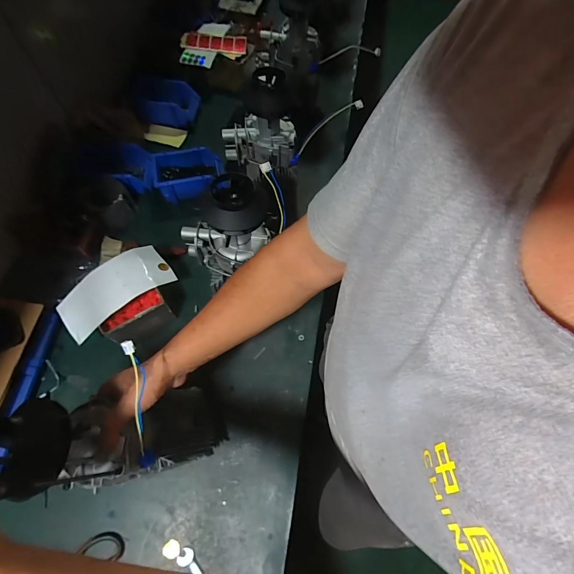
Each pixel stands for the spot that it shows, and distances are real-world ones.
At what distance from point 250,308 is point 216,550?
475 mm

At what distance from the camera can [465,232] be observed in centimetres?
18.1

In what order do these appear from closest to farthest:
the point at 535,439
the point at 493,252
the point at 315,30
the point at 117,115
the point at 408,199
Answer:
the point at 535,439 → the point at 493,252 → the point at 408,199 → the point at 315,30 → the point at 117,115

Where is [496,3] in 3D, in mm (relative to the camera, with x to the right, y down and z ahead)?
(103, -139, 163)

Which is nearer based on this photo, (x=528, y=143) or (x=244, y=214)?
(x=528, y=143)

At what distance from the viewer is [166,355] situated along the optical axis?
1.436ft

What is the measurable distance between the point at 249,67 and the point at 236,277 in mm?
1012

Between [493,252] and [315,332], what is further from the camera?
[315,332]

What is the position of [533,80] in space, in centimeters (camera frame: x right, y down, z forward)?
(11.8, -9.9, 16.0)

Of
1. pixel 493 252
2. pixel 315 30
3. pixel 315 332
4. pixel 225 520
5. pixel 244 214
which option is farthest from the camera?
pixel 315 30

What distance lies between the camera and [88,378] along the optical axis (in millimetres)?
709

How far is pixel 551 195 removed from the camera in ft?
0.488

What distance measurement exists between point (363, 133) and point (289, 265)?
152mm

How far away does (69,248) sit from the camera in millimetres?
811

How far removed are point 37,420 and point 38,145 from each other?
27.40 inches

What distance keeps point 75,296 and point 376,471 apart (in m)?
0.633

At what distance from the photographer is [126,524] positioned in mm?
593

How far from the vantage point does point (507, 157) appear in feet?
0.544

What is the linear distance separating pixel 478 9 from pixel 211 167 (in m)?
0.885

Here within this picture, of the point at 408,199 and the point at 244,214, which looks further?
the point at 244,214

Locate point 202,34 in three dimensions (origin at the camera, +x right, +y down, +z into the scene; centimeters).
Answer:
(-28.6, -85.6, 113.0)

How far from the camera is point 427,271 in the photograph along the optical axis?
0.201m

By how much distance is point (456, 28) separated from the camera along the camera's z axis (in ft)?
0.601
